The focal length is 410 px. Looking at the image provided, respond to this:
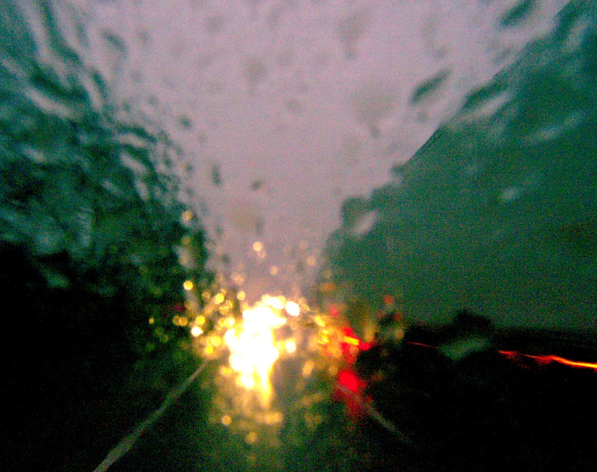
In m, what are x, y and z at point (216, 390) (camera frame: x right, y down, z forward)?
(-1.82, 3.36, 8.48)

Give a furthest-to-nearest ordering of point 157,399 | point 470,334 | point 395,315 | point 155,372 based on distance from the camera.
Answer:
point 155,372, point 157,399, point 395,315, point 470,334

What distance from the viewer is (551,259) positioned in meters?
3.67

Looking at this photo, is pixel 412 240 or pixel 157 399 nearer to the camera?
pixel 412 240

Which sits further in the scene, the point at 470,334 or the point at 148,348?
the point at 148,348

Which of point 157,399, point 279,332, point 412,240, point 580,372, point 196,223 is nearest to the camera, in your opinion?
point 580,372

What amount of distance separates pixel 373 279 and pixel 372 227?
1.12 m

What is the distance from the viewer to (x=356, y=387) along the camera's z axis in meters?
9.15

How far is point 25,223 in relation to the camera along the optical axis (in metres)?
15.9

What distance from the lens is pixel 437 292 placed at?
18.9 feet

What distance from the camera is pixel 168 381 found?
10.6m

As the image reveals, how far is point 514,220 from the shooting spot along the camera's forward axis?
424 cm

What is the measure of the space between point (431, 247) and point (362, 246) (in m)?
3.98

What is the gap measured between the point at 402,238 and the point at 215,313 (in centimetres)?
5785

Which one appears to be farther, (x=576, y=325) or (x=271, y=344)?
(x=271, y=344)

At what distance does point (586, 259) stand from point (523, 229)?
2.68ft

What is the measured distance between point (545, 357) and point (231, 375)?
8.40 metres

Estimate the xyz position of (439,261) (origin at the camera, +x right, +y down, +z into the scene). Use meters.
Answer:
(1.82, 0.36, 5.68)

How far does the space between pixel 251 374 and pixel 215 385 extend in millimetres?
1556

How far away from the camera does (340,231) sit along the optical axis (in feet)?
39.7

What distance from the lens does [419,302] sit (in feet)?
20.5

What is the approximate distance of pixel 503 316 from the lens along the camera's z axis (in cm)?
413

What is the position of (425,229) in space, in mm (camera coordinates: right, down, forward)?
(1781, -50, 6298)
